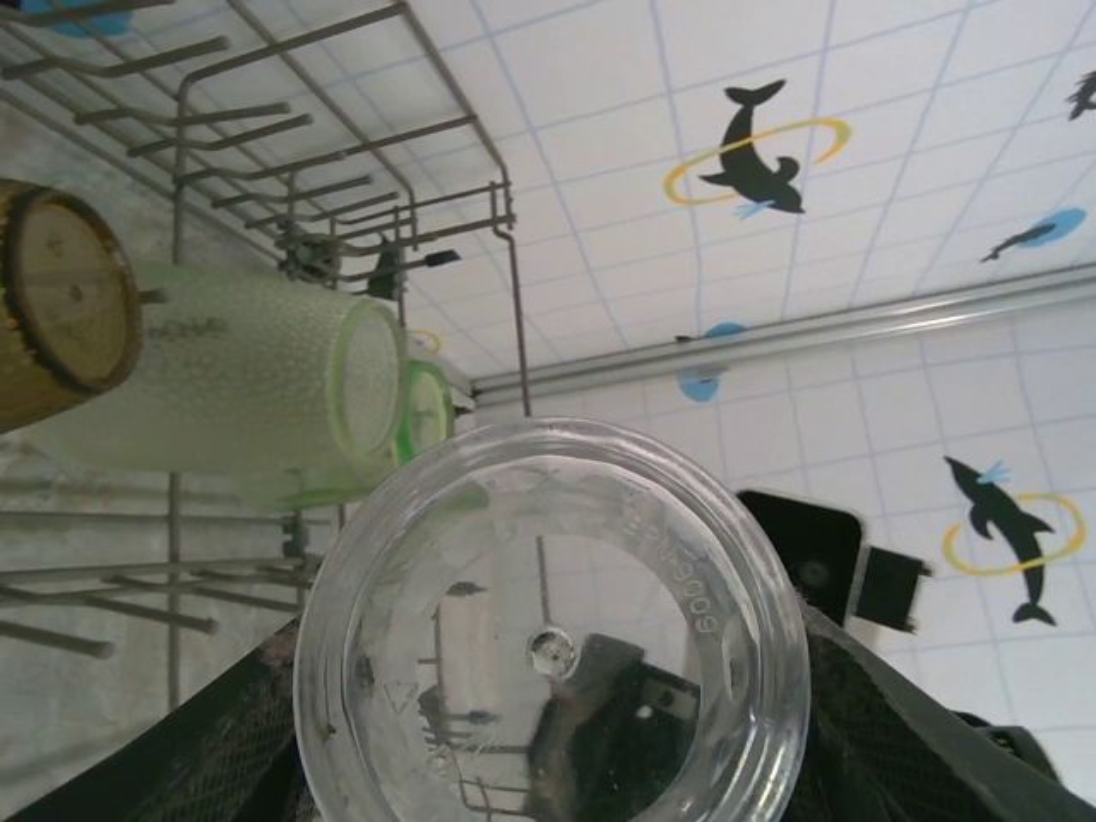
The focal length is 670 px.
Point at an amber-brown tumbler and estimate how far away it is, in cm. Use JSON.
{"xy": [60, 300], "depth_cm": 15.4}
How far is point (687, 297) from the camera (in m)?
0.691
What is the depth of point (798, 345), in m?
0.775
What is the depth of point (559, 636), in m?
0.098
